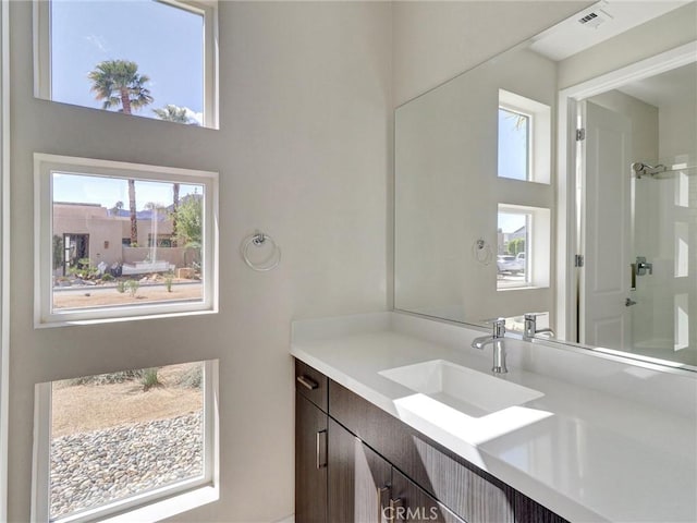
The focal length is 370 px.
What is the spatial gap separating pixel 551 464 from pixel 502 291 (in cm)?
85

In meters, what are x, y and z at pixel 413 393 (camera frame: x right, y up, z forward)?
(0.20, -0.40, 1.11)

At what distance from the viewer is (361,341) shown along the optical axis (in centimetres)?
178

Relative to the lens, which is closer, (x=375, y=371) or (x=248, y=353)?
(x=375, y=371)

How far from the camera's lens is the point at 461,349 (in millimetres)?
1630

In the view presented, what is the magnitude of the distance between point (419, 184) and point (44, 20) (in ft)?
5.35

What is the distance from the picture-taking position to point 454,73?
170cm

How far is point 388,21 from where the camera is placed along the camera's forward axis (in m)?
2.03

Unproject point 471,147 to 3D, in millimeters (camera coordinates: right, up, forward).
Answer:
(552, 513, 1649)

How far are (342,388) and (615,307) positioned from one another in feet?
3.13

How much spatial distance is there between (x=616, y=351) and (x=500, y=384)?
36cm

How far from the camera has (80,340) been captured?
4.30ft

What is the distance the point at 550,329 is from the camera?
1.32 m

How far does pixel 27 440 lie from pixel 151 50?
151 centimetres

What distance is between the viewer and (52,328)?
4.16ft

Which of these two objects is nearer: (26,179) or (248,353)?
(26,179)

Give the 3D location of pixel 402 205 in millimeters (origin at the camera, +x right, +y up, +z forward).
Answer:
(293, 305, 1993)

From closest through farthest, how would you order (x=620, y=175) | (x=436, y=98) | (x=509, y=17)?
(x=620, y=175) → (x=509, y=17) → (x=436, y=98)

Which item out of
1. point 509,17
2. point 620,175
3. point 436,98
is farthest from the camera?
point 436,98

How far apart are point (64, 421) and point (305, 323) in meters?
0.99

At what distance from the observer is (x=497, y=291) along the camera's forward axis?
1545 millimetres

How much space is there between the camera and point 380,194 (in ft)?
6.60

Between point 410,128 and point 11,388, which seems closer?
point 11,388
